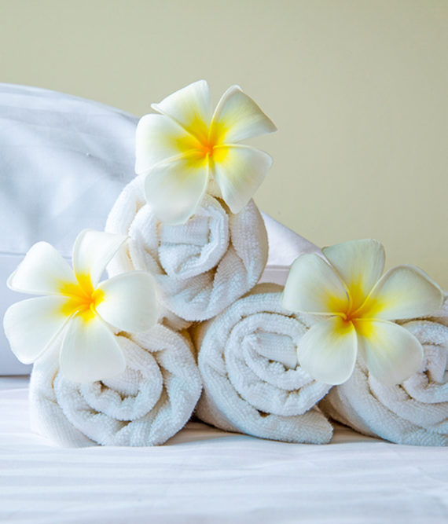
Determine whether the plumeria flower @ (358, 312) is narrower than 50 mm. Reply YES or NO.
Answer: NO
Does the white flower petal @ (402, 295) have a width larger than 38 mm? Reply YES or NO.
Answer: NO
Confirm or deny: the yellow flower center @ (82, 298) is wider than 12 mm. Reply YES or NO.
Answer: YES
